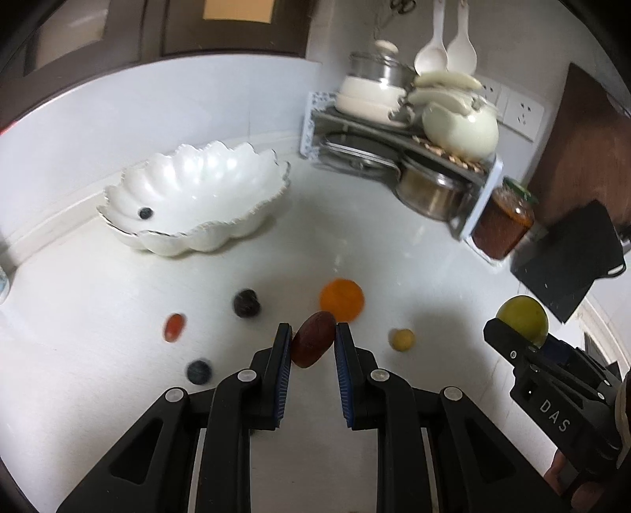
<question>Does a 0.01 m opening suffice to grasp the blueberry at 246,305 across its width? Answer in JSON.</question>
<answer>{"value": false}</answer>
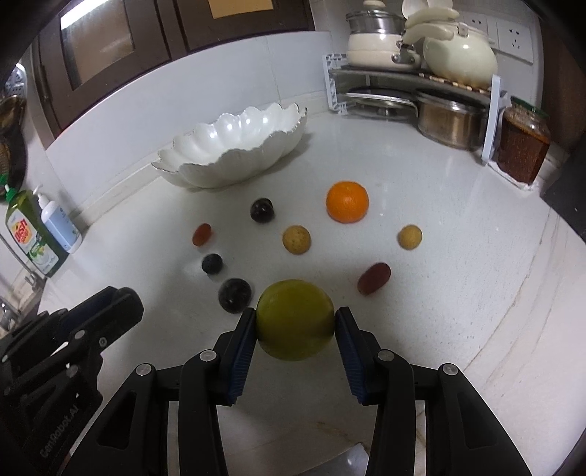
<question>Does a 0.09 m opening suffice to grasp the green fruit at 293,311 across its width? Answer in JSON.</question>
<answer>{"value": true}</answer>
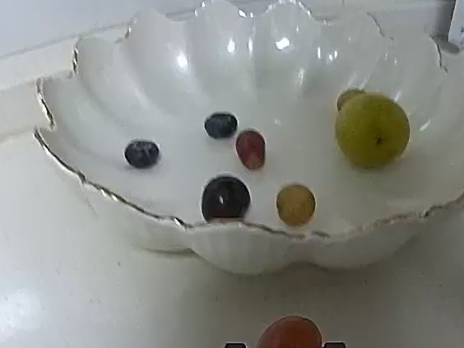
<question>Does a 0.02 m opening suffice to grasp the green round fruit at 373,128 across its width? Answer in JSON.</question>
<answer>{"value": false}</answer>
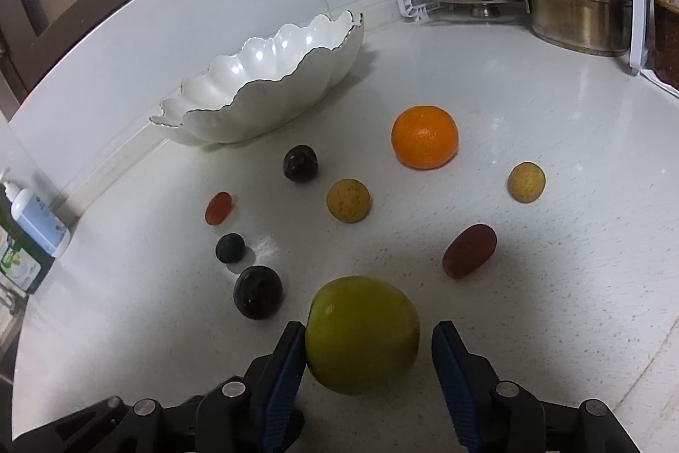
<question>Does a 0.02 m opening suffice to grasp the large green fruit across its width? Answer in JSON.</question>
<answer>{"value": false}</answer>
